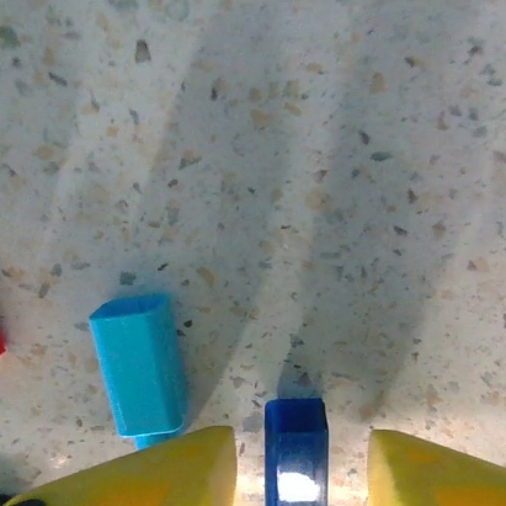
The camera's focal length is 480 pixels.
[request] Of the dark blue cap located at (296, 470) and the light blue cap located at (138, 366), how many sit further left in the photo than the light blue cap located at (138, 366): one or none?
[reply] none
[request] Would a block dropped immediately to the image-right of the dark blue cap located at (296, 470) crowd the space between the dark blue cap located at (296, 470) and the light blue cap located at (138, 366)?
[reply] no
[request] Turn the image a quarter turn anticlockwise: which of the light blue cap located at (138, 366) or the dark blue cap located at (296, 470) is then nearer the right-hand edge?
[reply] the dark blue cap
